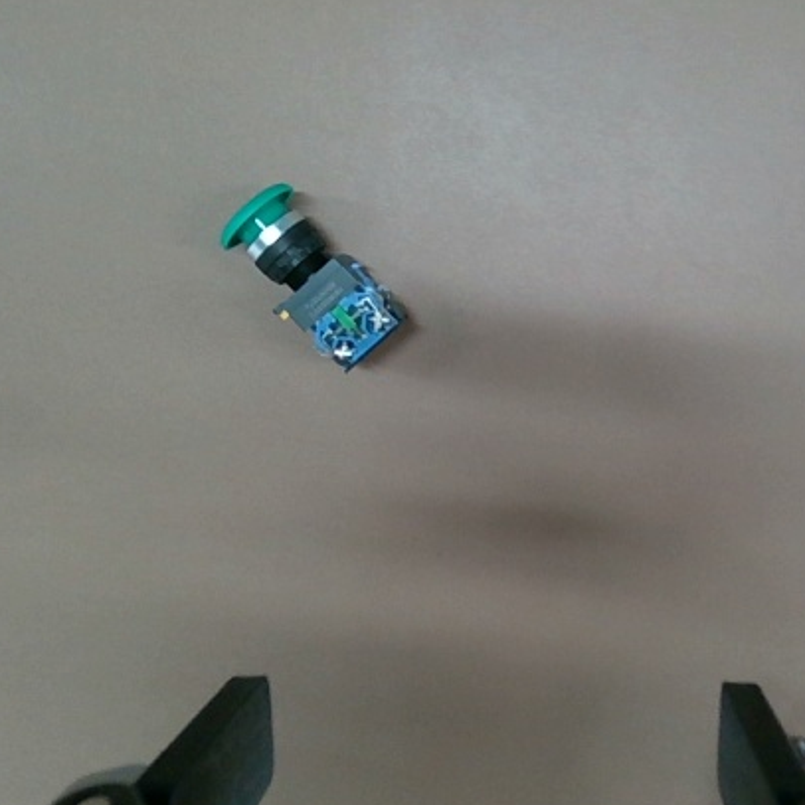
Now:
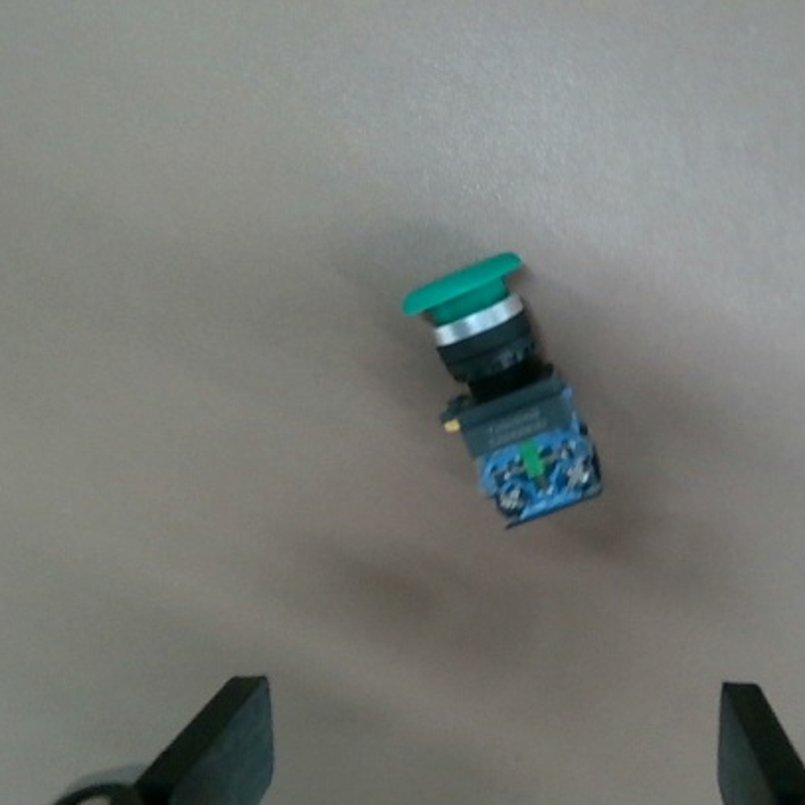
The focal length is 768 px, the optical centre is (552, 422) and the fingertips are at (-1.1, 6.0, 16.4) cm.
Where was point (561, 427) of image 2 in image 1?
[354, 289]
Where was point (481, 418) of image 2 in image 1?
[298, 301]
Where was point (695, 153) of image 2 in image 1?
[389, 74]
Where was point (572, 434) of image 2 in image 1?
[366, 292]
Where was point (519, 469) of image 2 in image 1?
[339, 328]
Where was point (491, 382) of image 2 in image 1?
[296, 274]
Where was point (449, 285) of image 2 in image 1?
[241, 216]
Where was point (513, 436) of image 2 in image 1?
[323, 305]
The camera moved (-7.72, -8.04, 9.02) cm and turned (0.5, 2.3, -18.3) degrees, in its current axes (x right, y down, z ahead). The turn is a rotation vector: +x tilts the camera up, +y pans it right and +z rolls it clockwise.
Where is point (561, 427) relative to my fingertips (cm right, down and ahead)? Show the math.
Same point in image 1: (354, 289)
Lens distortion: small
Corrected for the turn = (354, 289) rotated by (-0.5, -2.3, 18.3) degrees = (373, 234)
Parallax in y = 234 − 427 = -193 px
Pixels from centre = 234 − 422 = -188 px
Depth = (focal length × move down − pixels from centre × move ahead) / parallax = (768 × (-8.04) − (-188) × 9.02) / (-193) = (-6174.72 − (-1695.76)) / (-193) = -4478.96 / (-193) = 23.2 cm
Right of the camera = (x − centre x) × depth / focal length = (561 − 552) × 23.2 / 768 = 0.3 cm
Down from the camera = (y − centre y) × depth / focal length = (427 − 422) × 23.2 / 768 = 0.2 cm
Offset = (right, down, depth) − fingertips = (0.3, 0.2, 23.2) − (-1.1, 6.0, 16.4) = (1.4, -5.8, 6.8) cm
Would closing now pinch that exact spot? no
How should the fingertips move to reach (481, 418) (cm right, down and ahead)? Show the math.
Same point in image 1: (298, 301)
Lens distortion: small
Corrected for the turn = (298, 301) rotated by (-0.5, -2.3, 18.3) degrees = (315, 227)
Parallax in y = 227 − 418 = -191 px
Pixels from centre = 227 − 422 = -195 px
Depth = (focal length × move down − pixels from centre × move ahead) / parallax = (768 × (-8.04) − (-195) × 9.02) / (-191) = (-6174.72 − (-1758.9)) / (-191) = -4415.82 / (-191) = 23.1 cm
Right of the camera = (x − centre x) × depth / focal length = (481 − 552) × 23.1 / 768 = -2.1 cm
Down from the camera = (y − centre y) × depth / focal length = (418 − 422) × 23.1 / 768 = -0.1 cm
Offset = (right, down, depth) − fingertips = (-2.1, -0.1, 23.1) − (-1.1, 6.0, 16.4) = (-1.0, -6.1, 6.7) cm
Would closing now pinch that exact spot? no
